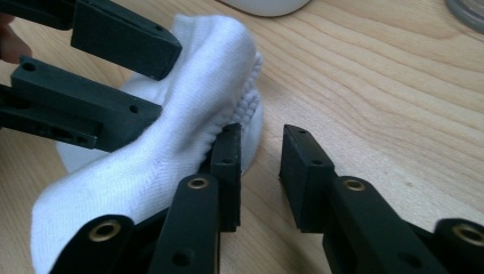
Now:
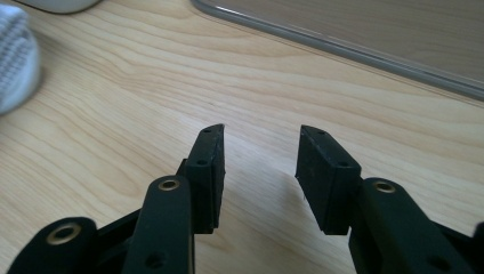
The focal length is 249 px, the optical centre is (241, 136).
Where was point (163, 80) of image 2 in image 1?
[432, 144]
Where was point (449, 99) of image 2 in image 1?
out of view
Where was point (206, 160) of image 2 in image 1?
on the gripper
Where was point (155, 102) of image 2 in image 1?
[427, 181]
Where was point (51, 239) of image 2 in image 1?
on the gripper
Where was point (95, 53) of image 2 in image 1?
[317, 80]
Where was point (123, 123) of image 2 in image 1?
hidden
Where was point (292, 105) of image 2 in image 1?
out of view
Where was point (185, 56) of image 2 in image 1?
[460, 107]
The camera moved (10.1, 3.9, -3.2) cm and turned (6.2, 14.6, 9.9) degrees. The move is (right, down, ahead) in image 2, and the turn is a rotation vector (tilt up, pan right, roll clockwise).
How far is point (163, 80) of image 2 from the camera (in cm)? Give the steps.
Same point in image 1: (432, 144)
Lens distortion: small
Without the rotation = (432, 144) rotated by (-6.2, -14.6, -9.9) degrees = (348, 145)
Shift in x = 348 - 163 = 185 px
Pixels from centre = 348 - 241 = 107 px
Depth = (focal length × move right - pixels from centre × move ahead) / shift = (249 × 10.1 - 107 × (-3.2)) / 185 = (2514.9 - (-342.4)) / 185 = 2857.3 / 185 = 15.4 cm
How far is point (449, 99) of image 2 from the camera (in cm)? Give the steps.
Same point in image 1: out of view, so can't triangulate
Depth ≈ 14.1 cm
